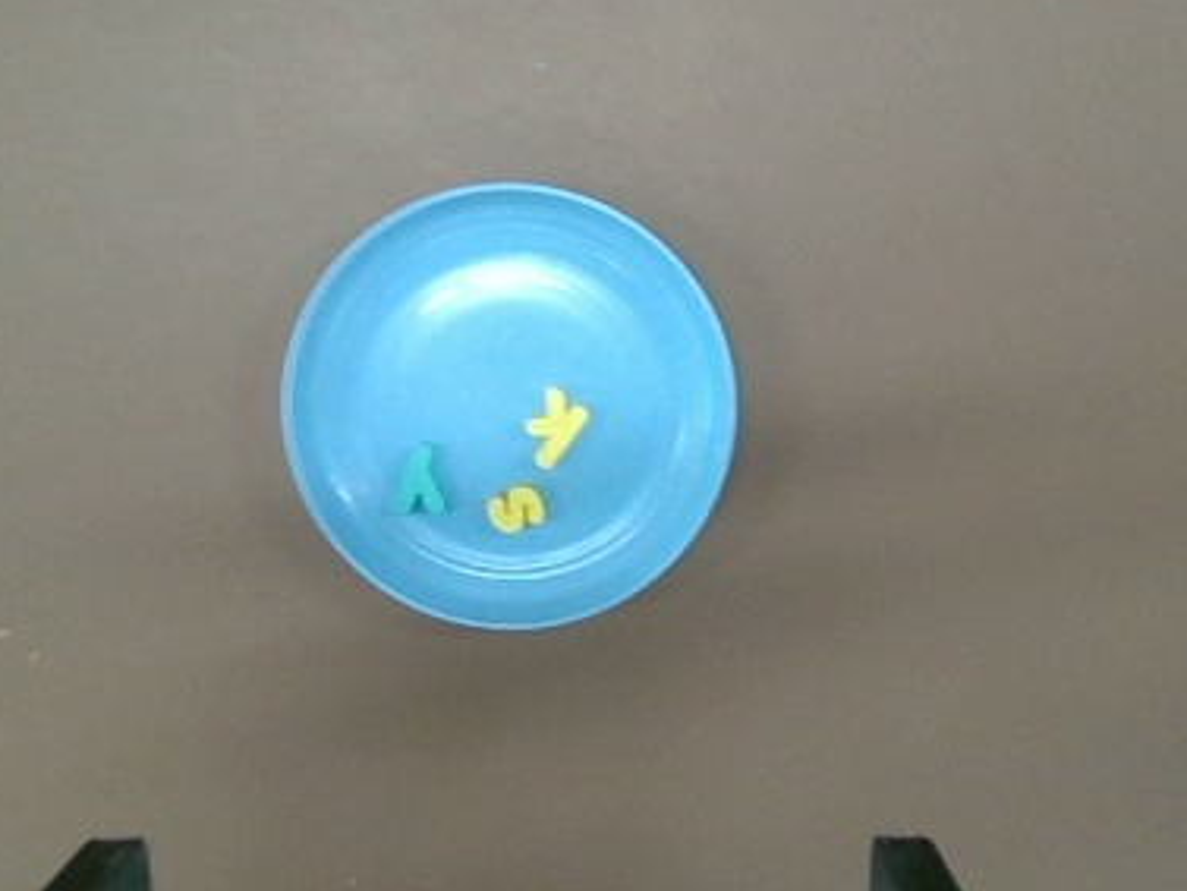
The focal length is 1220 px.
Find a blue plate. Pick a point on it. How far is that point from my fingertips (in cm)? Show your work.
Where the fingertips would meet: pixel (515, 865), depth ≈ 16.4 cm
Blue plate: pixel (495, 297), depth ≈ 54.7 cm
Ahead = object depth - fingertip depth = 54.7 - 16.4 = 38.3 cm
Right of the fingertips ≈ -3.3 cm
Down from the fingertips ≈ -11.0 cm
Total distance = sqrt(ahead^2 + right^2 + down^2) = sqrt(38.3^2 + (-3.3)^2 + (-11.0)^2) = 40.0 cm
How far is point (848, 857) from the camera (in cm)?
59.6
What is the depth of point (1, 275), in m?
0.543
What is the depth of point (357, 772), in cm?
58.1
